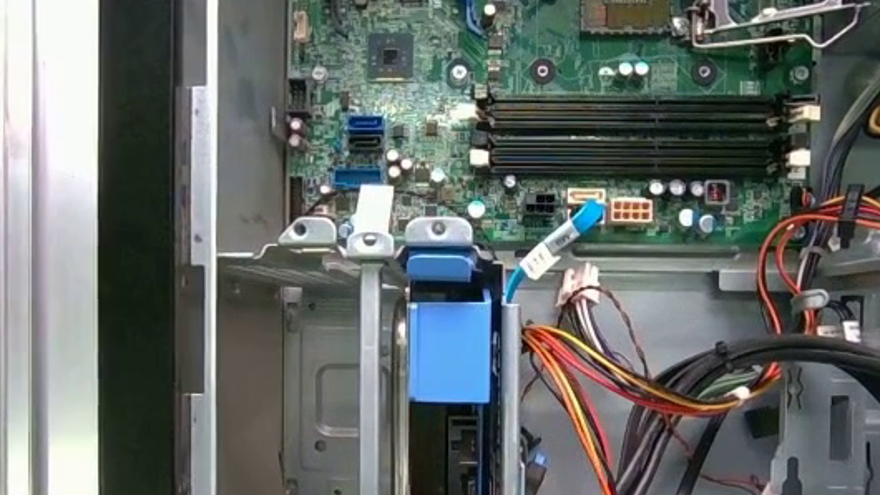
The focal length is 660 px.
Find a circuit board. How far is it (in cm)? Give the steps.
Location: (404, 44)
Edge pixels: (293, 84), (811, 88)
Apparent size = √((811 − 293)² + (88 − 84)²) = 518 px
True size ≈ 24.4 cm
Depth = focal length × true size / apparent size = 660 × 24.4 / 518 = 31.1 cm
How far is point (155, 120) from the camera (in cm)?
15.9
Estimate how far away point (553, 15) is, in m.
0.311
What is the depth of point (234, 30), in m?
0.257
